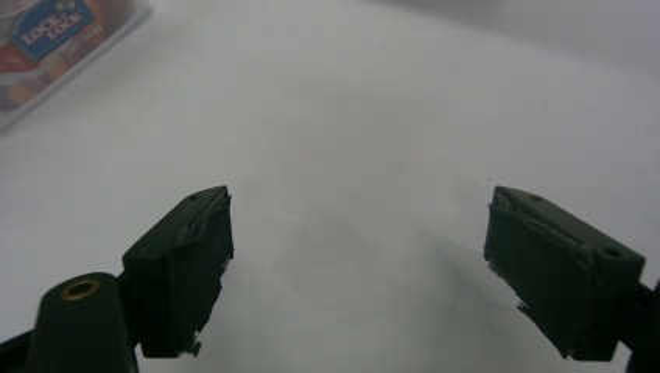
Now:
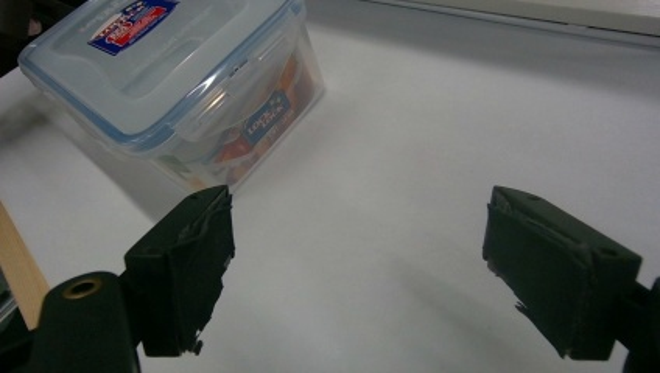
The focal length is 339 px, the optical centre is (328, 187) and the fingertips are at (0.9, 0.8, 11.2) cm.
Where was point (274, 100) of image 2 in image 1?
[64, 3]
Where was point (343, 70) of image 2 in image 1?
out of view
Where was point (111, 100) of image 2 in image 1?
out of view
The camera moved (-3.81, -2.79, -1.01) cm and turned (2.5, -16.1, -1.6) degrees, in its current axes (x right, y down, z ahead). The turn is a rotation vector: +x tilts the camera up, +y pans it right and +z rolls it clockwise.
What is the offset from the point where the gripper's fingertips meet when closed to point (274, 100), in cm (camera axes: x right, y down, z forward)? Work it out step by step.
Same point in image 1: (64, 3)
Lens distortion: small
With the camera's turn undone = (64, 3) rotated by (-2.5, 16.1, 1.6) degrees = (200, 42)
Parallax in x = 200 - 274 = -74 px
Pixels from centre = 200 - 328 = -128 px
Depth = (focal length * move right - pixels from centre * move ahead) / parallax = (339 * (-3.81) - (-128) * (-1.01)) / (-74) = (-1291.59 - 129.28) / (-74) = -1420.87 / (-74) = 19.2 cm
Right of the camera = (x - centre x) * depth / focal length = (274 - 328) * 19.2 / 339 = -3.1 cm
Down from the camera = (y - centre y) * depth / focal length = (100 - 187) * 19.2 / 339 = -4.9 cm
Offset = (right, down, depth) - fingertips = (-3.1, -4.9, 19.2) - (0.9, 0.8, 11.2) = (-4.0, -5.7, 8.0) cm
Between the fingers? no
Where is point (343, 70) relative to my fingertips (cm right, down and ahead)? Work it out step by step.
Same point in image 1: out of view, so can't triangulate
Depth by eye ≈ 22.9 cm
Right of the camera = (x - centre x) * depth / focal length = (343 - 328) * 22.9 / 339 = 1.0 cm
Down from the camera = (y - centre y) * depth / focal length = (70 - 187) * 22.9 / 339 = -7.9 cm
Offset = (right, down, depth) - fingertips = (1.0, -7.9, 22.9) - (0.9, 0.8, 11.2) = (0.1, -8.7, 11.7) cm
Between the fingers? no
